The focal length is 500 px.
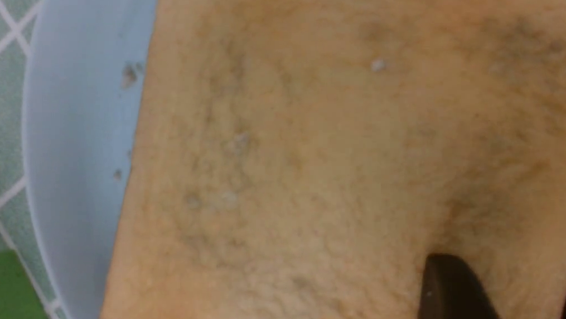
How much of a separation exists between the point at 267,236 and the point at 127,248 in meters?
0.034

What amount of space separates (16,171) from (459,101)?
0.475 ft

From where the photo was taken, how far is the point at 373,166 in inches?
4.10

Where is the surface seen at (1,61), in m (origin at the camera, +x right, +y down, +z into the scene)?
(-0.093, -0.032, 0.174)

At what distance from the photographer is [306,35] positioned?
10.7 centimetres

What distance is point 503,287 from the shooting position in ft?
0.322

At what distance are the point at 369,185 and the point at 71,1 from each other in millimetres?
93

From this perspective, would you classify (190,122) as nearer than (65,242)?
Yes

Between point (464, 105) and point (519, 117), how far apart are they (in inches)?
0.42

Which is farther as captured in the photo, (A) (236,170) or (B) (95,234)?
(B) (95,234)

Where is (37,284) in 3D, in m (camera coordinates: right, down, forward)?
(-0.079, 0.040, 0.168)

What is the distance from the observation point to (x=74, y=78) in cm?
14.2

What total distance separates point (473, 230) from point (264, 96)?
51mm

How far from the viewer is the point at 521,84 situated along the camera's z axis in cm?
9.7

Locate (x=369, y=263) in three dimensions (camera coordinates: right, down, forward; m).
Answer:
(0.018, 0.022, 0.106)

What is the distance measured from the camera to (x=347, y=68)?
0.105 metres

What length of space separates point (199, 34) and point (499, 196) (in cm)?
7.2

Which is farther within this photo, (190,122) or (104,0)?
(104,0)

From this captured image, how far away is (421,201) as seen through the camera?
0.103 metres

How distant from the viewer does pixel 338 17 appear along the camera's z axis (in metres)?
0.106

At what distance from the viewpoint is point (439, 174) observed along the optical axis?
0.101 m
